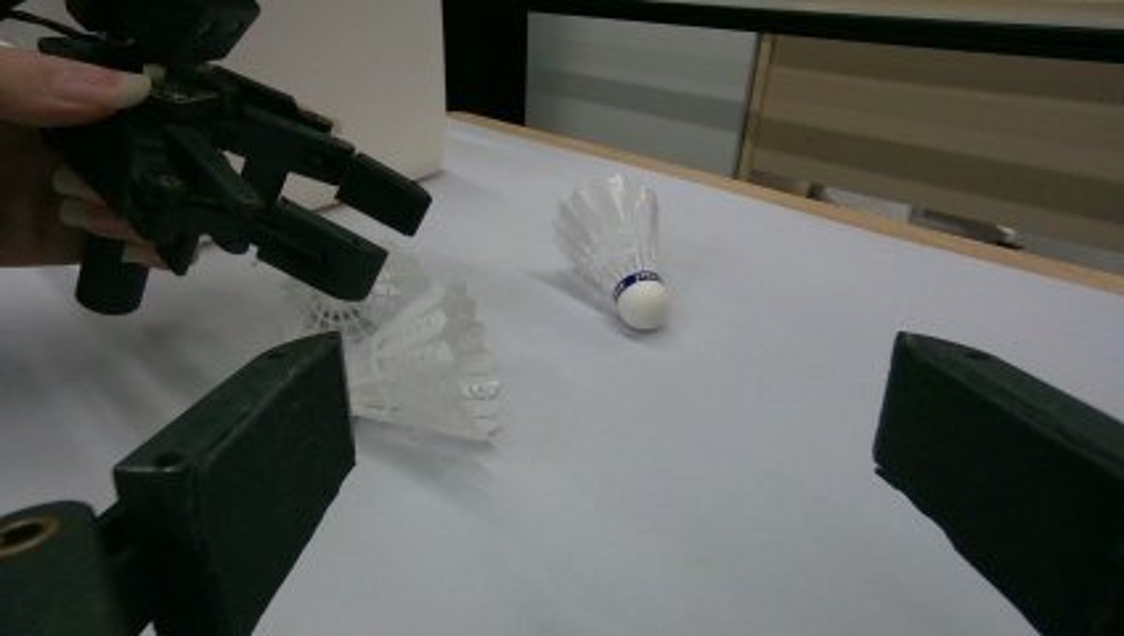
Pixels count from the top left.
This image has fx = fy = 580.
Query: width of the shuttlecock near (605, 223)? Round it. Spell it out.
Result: Five centimetres.
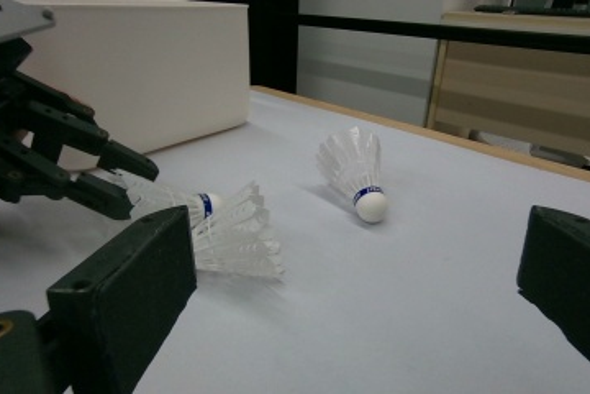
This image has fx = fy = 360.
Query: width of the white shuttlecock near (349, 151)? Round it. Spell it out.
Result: Four centimetres.
